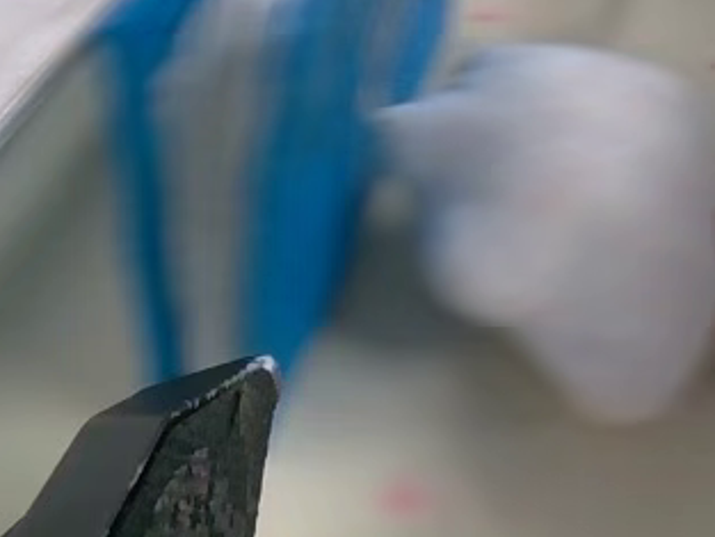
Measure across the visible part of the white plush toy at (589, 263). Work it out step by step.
True size: about 8.3 cm
Opposite edges: (521, 47), (639, 420)
Apparent size = sqrt((639 - 521)^2 + (420 - 47)^2) = 391 px
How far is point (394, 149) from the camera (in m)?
0.180
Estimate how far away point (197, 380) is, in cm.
8.8
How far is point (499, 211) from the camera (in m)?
0.170
